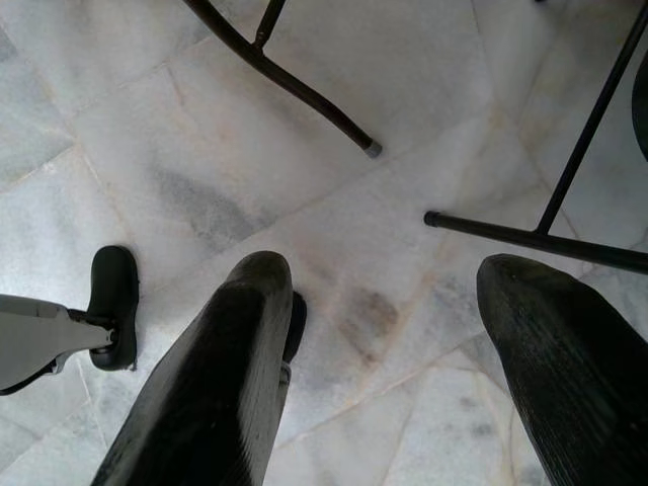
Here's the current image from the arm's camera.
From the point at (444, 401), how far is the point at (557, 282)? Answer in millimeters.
652 millimetres
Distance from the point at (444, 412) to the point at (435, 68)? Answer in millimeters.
559 millimetres
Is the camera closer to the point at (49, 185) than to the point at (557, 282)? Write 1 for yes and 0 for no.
0
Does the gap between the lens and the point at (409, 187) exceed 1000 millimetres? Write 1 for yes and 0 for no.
0
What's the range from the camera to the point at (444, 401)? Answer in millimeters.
657 millimetres
